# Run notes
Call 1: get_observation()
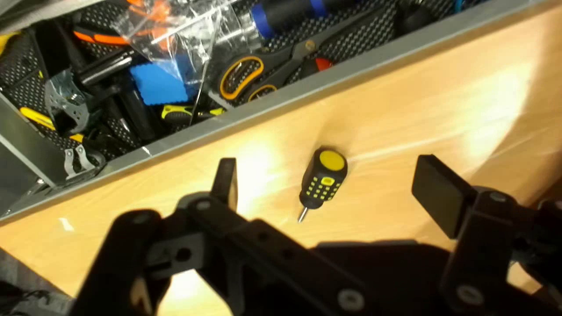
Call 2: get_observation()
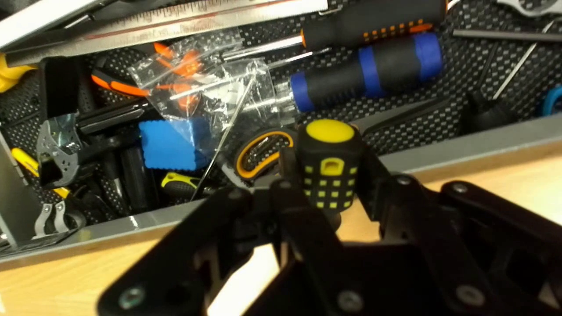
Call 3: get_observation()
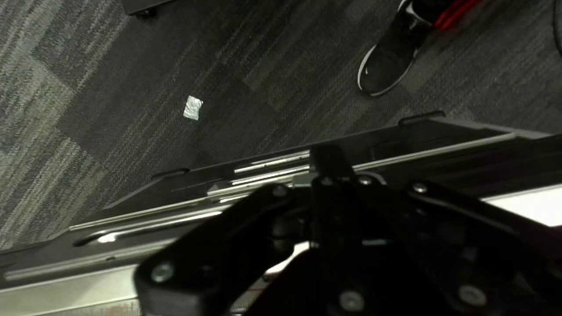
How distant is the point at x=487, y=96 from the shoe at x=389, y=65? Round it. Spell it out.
Twenty-nine centimetres.
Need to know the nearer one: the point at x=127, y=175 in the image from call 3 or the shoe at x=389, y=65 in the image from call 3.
The shoe at x=389, y=65 in the image from call 3.
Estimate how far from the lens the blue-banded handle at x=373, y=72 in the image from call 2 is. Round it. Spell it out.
Twenty-five centimetres.
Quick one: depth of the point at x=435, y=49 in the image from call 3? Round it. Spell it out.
Eighty-seven centimetres.
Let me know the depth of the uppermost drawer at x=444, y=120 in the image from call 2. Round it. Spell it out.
Twenty-seven centimetres.
